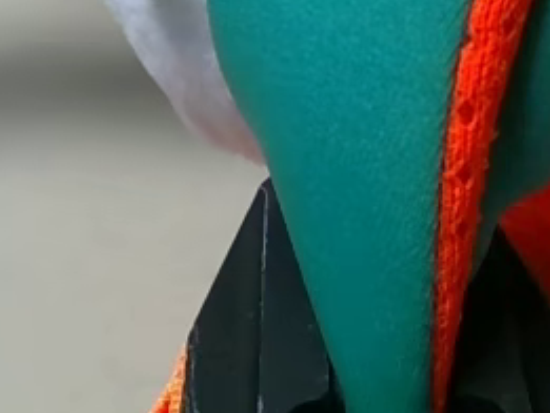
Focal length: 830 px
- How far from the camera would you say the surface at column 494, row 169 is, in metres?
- About 0.076 m.
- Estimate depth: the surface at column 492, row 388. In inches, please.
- 3.0 in.
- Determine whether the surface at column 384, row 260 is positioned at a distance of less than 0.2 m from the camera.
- Yes.
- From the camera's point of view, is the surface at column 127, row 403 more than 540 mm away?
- No.
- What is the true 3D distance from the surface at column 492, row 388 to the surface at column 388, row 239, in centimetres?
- Looks like 1.7 cm.
